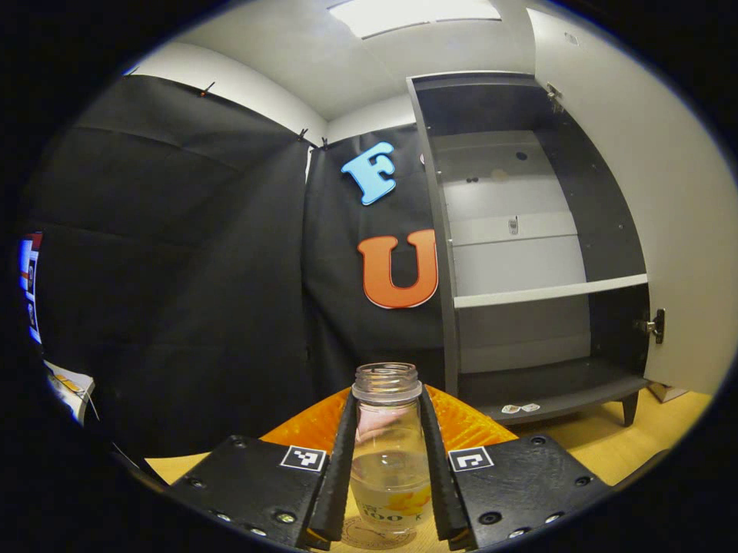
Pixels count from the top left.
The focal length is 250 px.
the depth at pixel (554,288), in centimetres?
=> 25.3 centimetres.
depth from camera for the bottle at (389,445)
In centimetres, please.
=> 8.6 centimetres.
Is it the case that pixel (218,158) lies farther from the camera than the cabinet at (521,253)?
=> Yep.
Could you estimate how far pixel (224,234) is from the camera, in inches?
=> 31.0 inches.
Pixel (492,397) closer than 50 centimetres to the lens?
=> Yep.
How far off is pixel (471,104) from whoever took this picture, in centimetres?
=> 45.9 centimetres.
